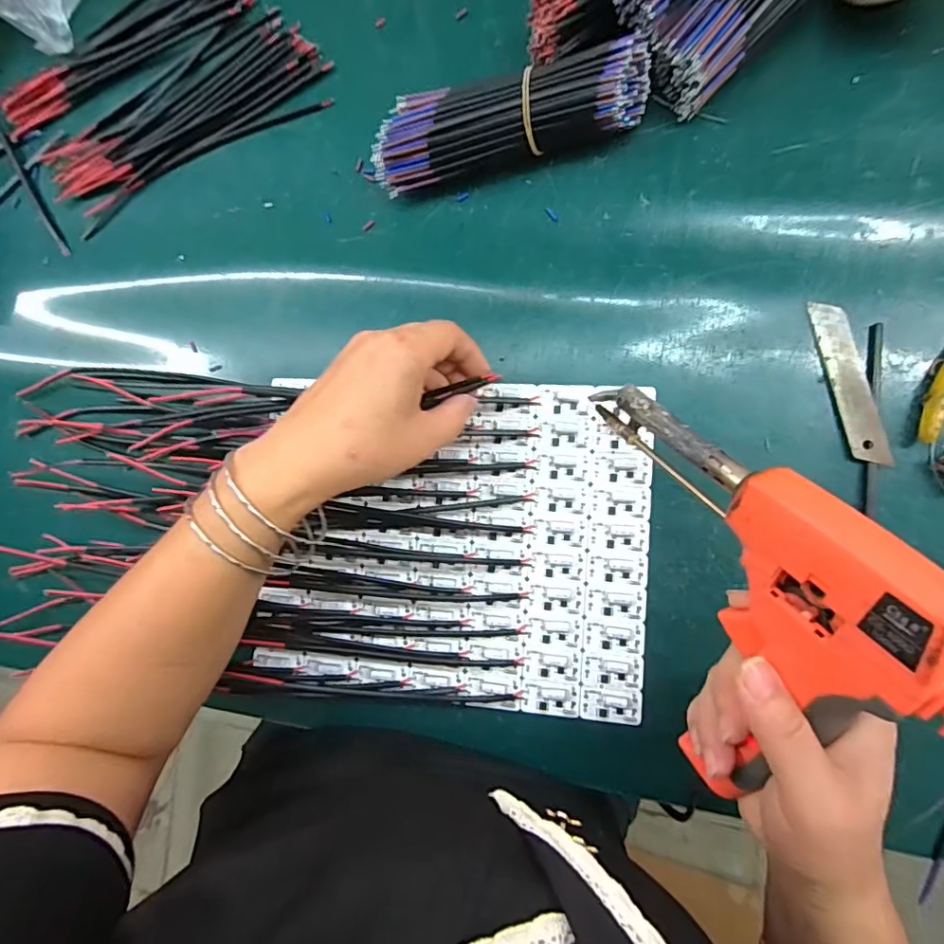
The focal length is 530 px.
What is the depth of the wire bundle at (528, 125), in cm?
31.6
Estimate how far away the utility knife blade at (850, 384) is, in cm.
29.7
